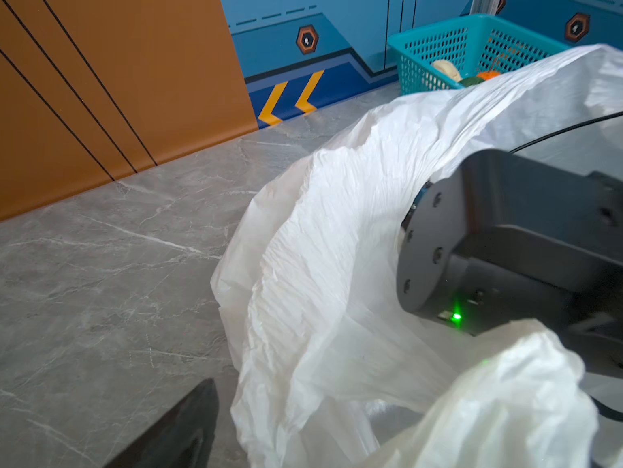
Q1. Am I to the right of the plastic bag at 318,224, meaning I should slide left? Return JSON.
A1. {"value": true}

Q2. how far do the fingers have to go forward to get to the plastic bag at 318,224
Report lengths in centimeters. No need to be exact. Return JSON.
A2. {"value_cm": 8}

